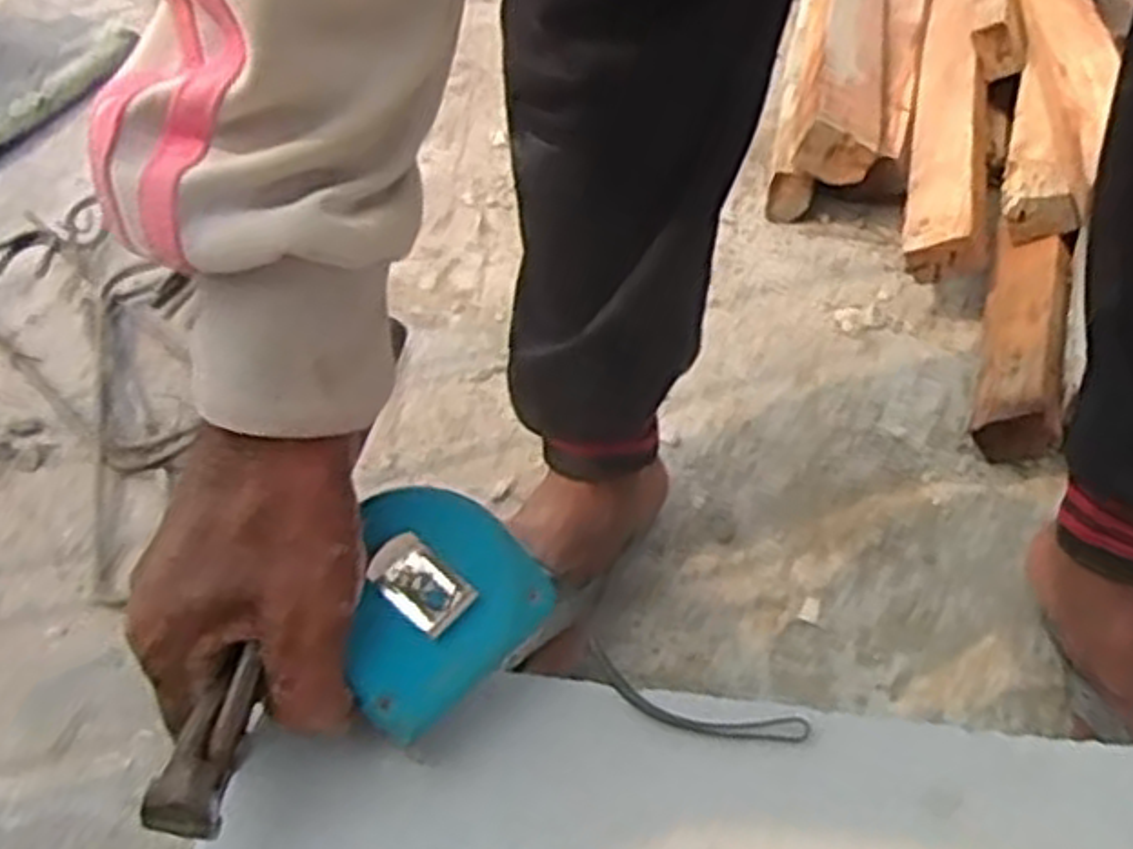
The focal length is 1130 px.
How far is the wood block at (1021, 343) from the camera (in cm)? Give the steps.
Edge pixels: (1038, 237), (1012, 463)
Real size ≈ 17.7 cm
Size in the image = √((1038 − 1012)² + (463 − 237)²) = 227 px
Distance = focal length × real size / size in the image = 1130 × 17.7 / 227 = 88.1 cm
